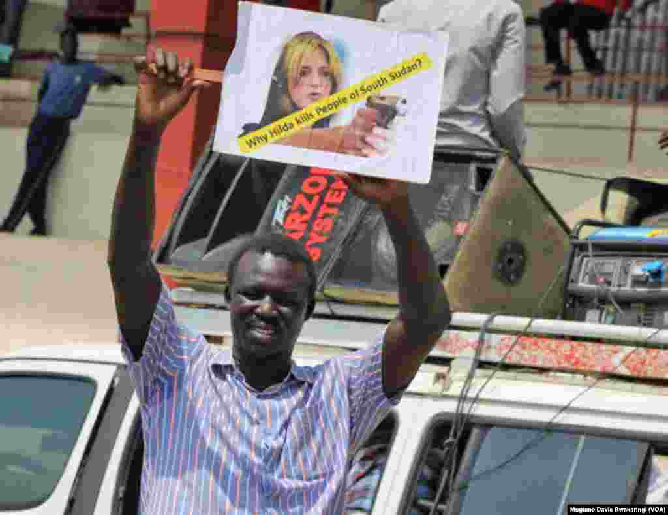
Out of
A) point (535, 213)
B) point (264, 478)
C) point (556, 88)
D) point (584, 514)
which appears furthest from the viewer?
point (556, 88)

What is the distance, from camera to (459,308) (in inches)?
287

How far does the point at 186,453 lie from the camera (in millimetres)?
4803

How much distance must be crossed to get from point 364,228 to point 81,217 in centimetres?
1559

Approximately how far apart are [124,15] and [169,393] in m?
20.8

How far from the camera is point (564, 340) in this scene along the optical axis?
252 inches

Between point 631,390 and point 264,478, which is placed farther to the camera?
point 631,390

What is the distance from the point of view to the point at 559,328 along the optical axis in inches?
247

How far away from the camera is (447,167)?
786 cm

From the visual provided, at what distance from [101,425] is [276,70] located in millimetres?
2413

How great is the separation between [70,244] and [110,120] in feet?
8.59

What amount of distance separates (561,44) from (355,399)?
1781cm

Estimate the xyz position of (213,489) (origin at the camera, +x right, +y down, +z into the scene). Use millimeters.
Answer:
(-223, 430, 4737)

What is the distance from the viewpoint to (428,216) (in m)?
7.69

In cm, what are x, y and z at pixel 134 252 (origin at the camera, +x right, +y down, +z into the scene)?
(-38, -1, 481)

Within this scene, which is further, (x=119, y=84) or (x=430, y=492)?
(x=119, y=84)

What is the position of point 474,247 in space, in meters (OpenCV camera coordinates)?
(0.41, -0.03, 7.37)

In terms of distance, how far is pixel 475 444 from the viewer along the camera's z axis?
619cm

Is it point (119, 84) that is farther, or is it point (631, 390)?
point (119, 84)

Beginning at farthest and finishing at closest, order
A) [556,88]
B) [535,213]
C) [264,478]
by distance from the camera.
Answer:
[556,88] > [535,213] > [264,478]

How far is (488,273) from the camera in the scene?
739 centimetres

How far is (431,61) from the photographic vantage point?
4875mm

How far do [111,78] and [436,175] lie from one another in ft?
48.5
